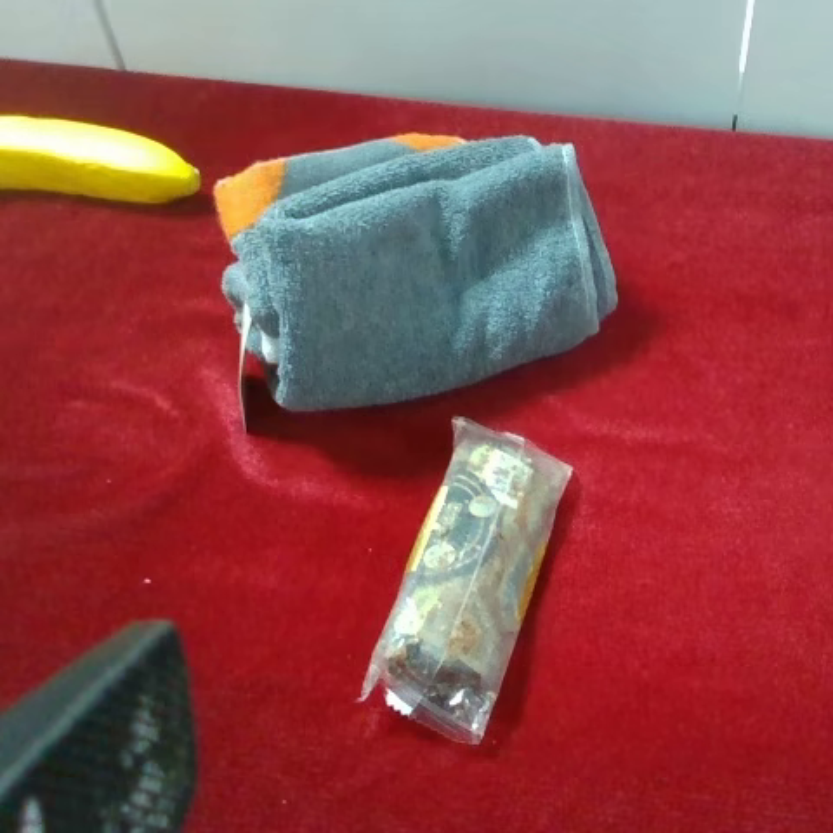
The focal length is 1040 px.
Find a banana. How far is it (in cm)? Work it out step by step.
Location: (47, 155)
Edge pixels: (95, 196), (102, 127)
Size in the image = √((102 - 95)² + (196 - 127)²) = 69 px
Real size ≈ 3.8 cm
Depth = focal length × real size / size in the image = 1040 × 3.8 / 69 = 57.3 cm
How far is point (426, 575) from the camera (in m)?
0.41
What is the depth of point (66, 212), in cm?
60.1
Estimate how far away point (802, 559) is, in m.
0.45
